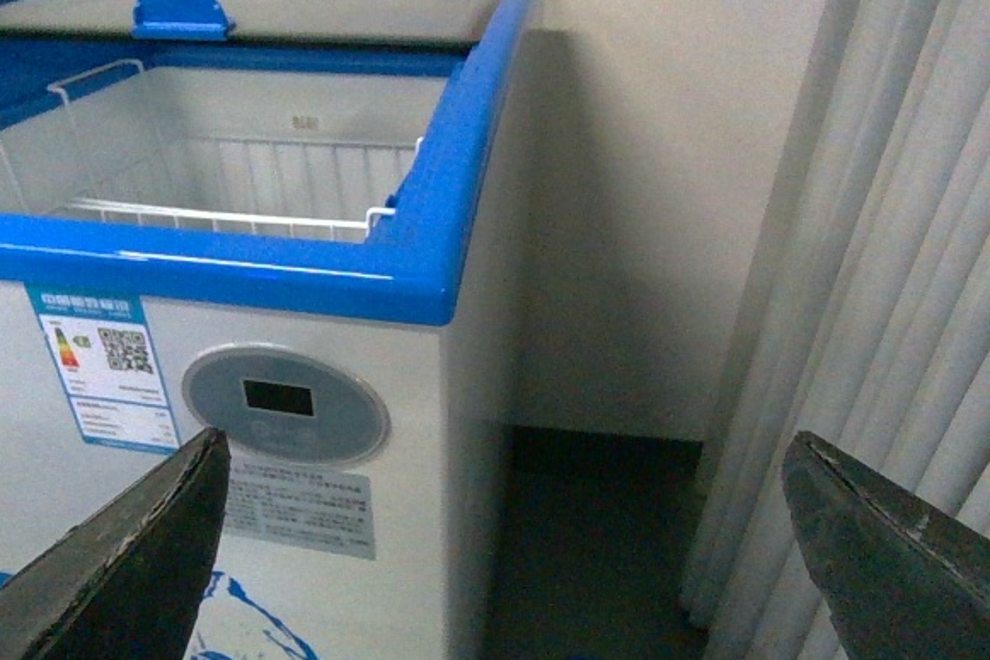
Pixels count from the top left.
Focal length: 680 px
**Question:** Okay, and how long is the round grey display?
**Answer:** 10.5 cm, roughly.

